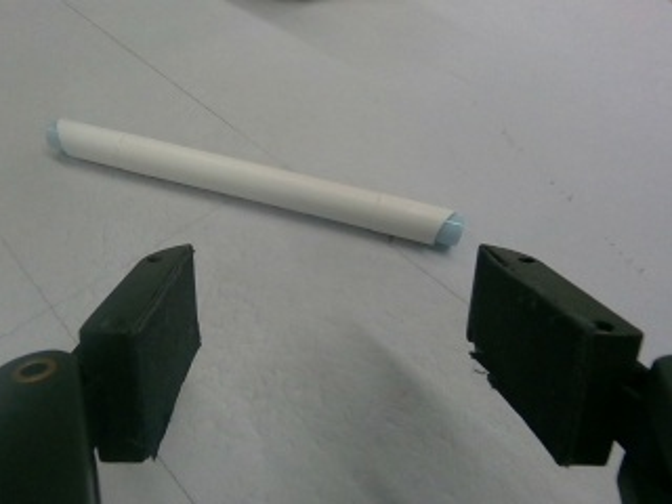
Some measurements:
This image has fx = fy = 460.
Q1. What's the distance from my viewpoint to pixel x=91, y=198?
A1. 15 centimetres.

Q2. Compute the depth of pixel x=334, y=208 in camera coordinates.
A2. 15 centimetres.

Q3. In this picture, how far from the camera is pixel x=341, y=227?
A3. 16 centimetres.

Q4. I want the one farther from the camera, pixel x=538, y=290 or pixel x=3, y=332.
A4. Pixel x=3, y=332.

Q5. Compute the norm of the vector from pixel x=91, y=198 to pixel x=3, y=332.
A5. 5 centimetres.

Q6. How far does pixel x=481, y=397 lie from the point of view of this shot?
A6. 13 centimetres.

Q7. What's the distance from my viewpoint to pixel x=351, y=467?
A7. 11 centimetres.

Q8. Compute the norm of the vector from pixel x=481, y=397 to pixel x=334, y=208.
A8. 7 centimetres.

